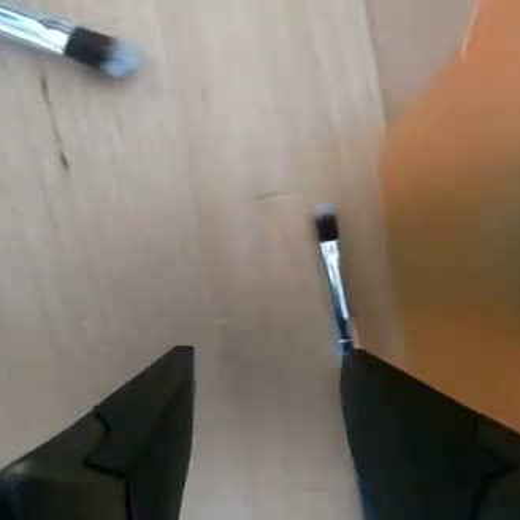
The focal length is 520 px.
I want to know the distance between the gripper fingertips and the thin brush seen at 327,229. No need to be exact. Don't use digits.
Three centimetres
